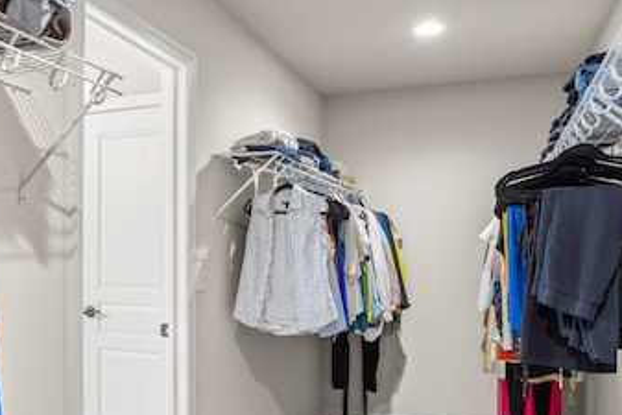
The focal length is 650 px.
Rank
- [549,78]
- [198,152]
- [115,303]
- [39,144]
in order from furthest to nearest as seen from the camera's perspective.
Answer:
[549,78] → [115,303] → [198,152] → [39,144]

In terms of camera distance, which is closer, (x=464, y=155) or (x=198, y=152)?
(x=198, y=152)

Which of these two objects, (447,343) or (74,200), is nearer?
(74,200)

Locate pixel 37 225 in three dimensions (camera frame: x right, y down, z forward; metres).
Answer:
(-0.79, 0.05, 1.79)

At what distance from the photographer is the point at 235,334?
3.22 metres

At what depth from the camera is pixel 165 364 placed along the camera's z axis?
8.85ft

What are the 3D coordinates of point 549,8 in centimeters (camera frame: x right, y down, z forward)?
(113, -96, 341)

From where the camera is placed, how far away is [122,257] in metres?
3.50

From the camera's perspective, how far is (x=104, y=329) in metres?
3.54

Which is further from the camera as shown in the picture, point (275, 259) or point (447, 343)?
point (447, 343)

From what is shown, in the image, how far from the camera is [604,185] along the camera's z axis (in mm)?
2070

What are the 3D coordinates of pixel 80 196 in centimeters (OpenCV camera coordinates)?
(-73, -4, 200)

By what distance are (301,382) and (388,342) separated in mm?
826

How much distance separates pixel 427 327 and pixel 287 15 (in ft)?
8.22

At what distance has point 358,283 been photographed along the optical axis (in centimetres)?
358

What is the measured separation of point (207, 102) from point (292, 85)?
1.38 m

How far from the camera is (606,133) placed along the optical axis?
275 centimetres

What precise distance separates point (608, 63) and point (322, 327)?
178 centimetres

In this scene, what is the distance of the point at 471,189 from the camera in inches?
187

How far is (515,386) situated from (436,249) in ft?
5.33

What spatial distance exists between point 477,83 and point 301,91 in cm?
124

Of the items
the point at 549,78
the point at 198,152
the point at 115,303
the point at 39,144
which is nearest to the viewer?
the point at 39,144

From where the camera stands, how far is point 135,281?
3.47 m
